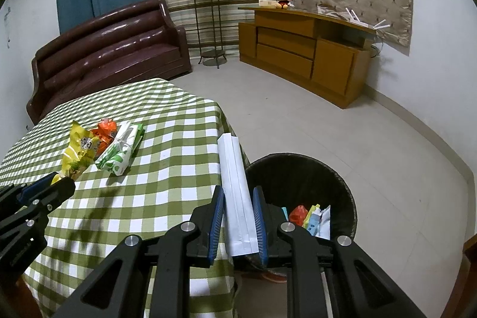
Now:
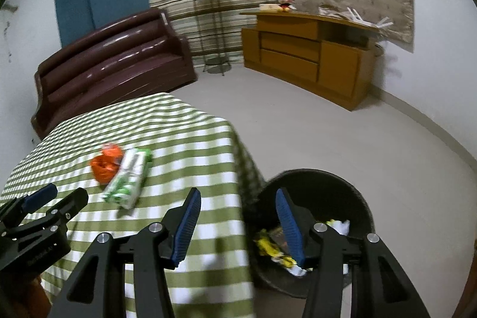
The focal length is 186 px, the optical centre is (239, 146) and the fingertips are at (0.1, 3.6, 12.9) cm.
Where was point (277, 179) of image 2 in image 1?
[262, 161]
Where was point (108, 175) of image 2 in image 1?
[103, 146]
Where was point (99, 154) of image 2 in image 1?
[94, 128]
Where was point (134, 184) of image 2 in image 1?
[125, 153]
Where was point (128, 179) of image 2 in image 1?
[120, 148]
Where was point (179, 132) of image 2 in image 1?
[171, 110]
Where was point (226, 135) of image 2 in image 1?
[213, 114]
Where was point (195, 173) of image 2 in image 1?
[182, 145]
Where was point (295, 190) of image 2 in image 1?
[280, 172]
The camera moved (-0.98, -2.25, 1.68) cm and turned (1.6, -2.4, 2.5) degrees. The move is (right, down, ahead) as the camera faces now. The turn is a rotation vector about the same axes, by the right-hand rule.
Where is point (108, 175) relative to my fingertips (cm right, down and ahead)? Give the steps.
Same point in image 1: (103, 146)
Lens distortion: too large to triangulate
Depth ≈ 18.4 cm
Right of the camera ≈ -16.0 cm
Down from the camera ≈ 3.5 cm
From the fingertips = (right, down, depth) − fingertips = (-16.0, 3.5, 18.4) − (0.1, 3.6, 12.9) = (-16.1, -0.1, 5.5) cm
Between the fingers? no
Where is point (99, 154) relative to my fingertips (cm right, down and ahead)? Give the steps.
Same point in image 1: (94, 128)
Lens distortion: too large to triangulate
Depth ≈ 23.5 cm
Right of the camera ≈ -22.6 cm
Down from the camera ≈ 1.2 cm
From the fingertips = (right, down, depth) − fingertips = (-22.6, 1.2, 23.5) − (0.1, 3.6, 12.9) = (-22.7, -2.4, 10.6) cm
Between the fingers? no
